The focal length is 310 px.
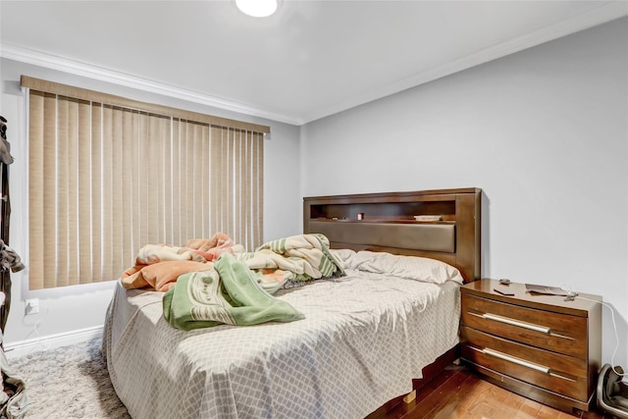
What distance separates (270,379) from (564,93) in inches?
104

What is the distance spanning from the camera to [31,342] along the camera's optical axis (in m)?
2.57

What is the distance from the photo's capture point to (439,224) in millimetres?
2736

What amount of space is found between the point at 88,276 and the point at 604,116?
13.8 feet

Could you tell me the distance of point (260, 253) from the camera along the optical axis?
228 centimetres

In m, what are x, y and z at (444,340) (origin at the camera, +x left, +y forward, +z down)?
(-0.90, 2.15, 0.90)

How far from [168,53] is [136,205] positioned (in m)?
1.45

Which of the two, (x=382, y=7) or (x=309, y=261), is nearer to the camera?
(x=382, y=7)

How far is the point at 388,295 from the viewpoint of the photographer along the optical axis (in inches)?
78.6

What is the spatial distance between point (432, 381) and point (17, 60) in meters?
4.06

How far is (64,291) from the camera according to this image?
2744mm

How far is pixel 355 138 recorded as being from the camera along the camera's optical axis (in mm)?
3709

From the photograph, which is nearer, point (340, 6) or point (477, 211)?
point (340, 6)

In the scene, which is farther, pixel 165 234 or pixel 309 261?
pixel 165 234

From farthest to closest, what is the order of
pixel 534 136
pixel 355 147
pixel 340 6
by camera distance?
1. pixel 355 147
2. pixel 534 136
3. pixel 340 6

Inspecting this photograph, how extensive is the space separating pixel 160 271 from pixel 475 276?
2350 millimetres

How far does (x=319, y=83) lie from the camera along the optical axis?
10.4 feet

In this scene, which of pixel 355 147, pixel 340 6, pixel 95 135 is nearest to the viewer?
pixel 340 6

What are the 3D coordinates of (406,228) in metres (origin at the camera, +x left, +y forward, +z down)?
(-0.88, 2.94, 0.18)

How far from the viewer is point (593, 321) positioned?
1.83 meters

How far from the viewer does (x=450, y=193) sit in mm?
2668

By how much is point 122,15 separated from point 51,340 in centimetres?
267

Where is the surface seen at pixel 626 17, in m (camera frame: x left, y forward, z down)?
(-1.99, 1.97, -1.22)
